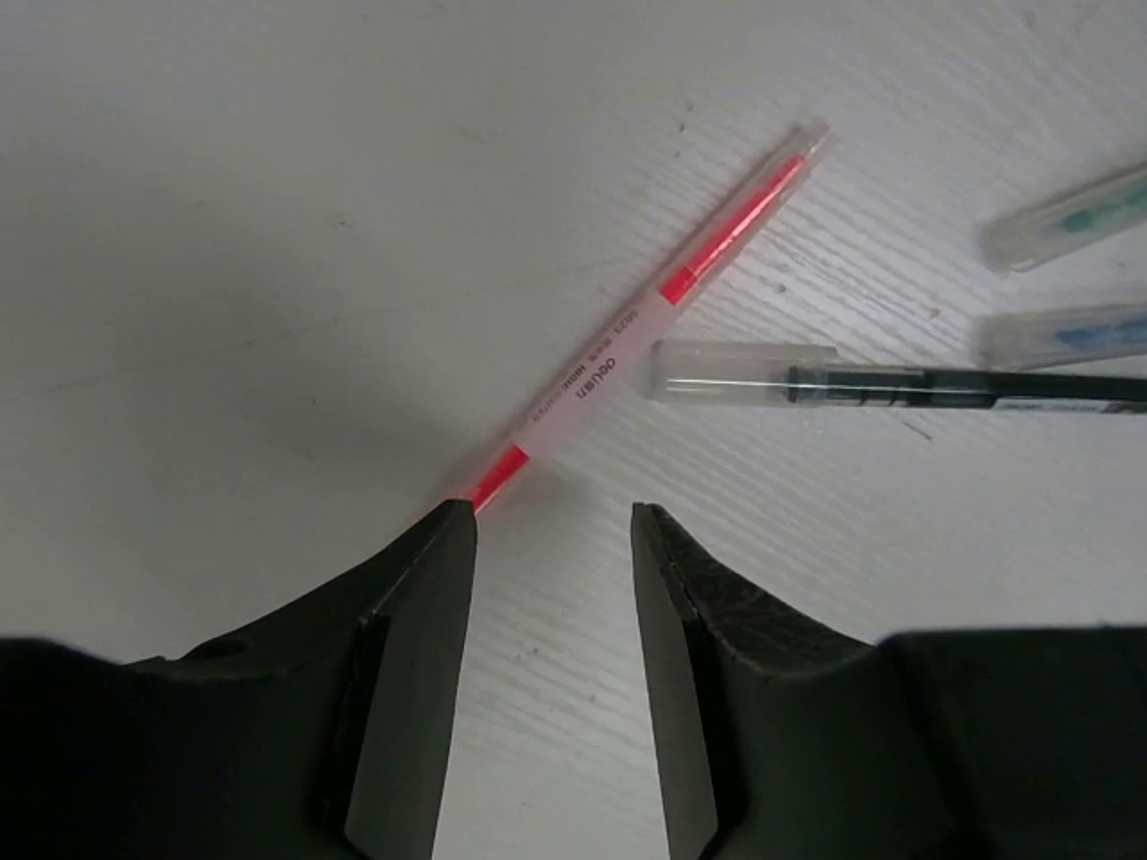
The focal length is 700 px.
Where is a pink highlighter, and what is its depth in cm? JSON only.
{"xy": [719, 240], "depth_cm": 16.3}
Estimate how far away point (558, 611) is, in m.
0.180
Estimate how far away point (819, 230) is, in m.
0.165
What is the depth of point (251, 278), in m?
0.158
